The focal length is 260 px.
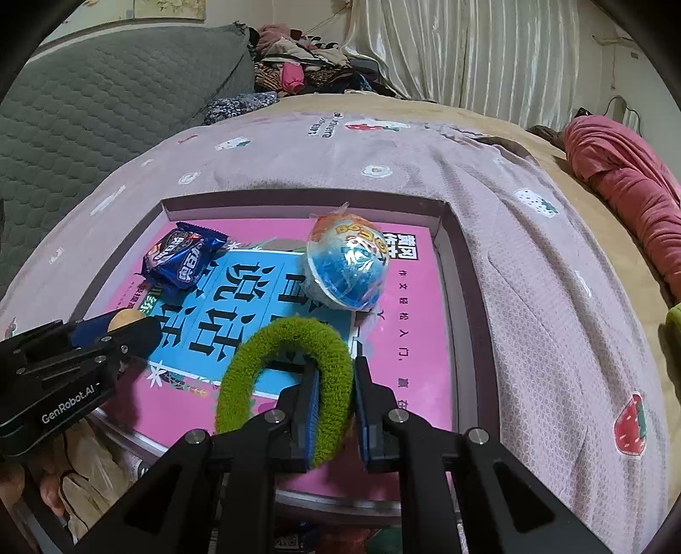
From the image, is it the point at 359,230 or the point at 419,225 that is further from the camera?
the point at 419,225

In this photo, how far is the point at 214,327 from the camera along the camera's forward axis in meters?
0.16

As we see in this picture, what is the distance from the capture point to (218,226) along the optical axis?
9.30 inches

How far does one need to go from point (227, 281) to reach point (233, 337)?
5.2cm

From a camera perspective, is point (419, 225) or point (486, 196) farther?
point (486, 196)

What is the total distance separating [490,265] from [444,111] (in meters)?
1.01

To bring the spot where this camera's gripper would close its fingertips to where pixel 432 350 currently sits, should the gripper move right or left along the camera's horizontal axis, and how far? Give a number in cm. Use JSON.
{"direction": "right", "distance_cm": 5.5}

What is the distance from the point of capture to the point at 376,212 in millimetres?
223

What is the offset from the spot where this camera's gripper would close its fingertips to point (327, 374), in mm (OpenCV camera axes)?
(-6, -5, -24)

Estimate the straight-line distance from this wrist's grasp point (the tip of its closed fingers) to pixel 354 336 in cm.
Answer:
3.1

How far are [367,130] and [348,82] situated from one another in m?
1.30

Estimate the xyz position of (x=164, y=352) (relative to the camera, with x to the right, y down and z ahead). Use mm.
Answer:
(-119, 38, 149)

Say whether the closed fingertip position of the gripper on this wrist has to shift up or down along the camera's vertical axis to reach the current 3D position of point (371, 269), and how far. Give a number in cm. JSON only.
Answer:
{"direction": "up", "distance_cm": 5.1}

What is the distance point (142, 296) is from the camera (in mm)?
183

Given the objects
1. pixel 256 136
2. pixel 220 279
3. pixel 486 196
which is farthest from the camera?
pixel 256 136

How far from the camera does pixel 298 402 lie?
87 millimetres

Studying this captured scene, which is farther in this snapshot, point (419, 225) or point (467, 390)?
point (419, 225)

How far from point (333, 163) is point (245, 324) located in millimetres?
244

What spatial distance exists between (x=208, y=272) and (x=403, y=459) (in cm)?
19.5

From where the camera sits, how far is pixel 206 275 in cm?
19.4

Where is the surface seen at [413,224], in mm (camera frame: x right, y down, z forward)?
(68, -66, 222)

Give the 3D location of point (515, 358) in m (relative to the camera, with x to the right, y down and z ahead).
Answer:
(0.111, 0.038, 0.134)

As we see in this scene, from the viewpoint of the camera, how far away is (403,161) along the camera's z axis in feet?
1.01

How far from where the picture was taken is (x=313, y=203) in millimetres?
227

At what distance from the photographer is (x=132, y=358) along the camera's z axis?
0.473 ft

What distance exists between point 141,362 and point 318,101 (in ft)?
3.81

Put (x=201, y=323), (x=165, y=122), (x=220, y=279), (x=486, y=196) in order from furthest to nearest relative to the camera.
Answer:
(x=165, y=122) > (x=486, y=196) > (x=220, y=279) > (x=201, y=323)
